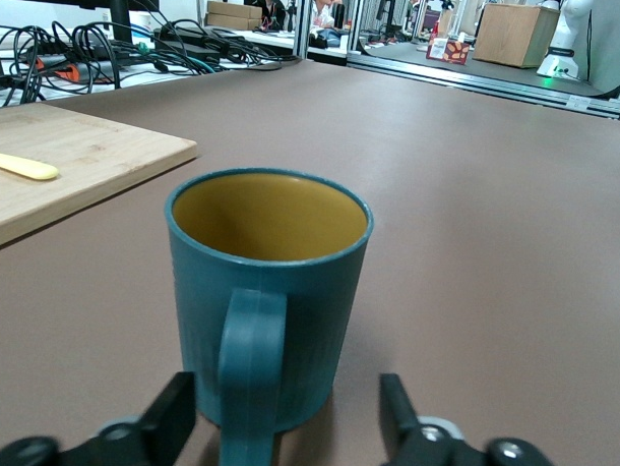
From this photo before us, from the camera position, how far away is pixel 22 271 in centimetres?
24.5

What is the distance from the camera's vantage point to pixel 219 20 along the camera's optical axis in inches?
90.15

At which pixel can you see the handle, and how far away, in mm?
(250,374), 113 mm

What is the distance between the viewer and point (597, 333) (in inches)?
10.25

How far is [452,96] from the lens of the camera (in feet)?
3.558

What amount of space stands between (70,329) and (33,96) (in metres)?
0.513

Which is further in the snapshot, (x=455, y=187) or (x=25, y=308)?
(x=455, y=187)

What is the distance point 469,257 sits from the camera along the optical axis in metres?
0.328

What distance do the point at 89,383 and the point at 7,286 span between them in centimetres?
9.8

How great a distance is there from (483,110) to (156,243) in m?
0.908

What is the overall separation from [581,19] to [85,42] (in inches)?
92.49

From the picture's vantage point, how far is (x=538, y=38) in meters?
2.367

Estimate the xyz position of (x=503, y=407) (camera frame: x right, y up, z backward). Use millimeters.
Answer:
(100, -90, -199)

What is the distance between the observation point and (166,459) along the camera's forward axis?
0.408ft

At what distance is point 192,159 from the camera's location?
443 mm

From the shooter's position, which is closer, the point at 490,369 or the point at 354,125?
the point at 490,369

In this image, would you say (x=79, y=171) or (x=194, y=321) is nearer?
(x=194, y=321)

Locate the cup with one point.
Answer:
(290, 284)

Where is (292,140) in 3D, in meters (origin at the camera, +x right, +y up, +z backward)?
(-0.024, 0.128, -0.549)
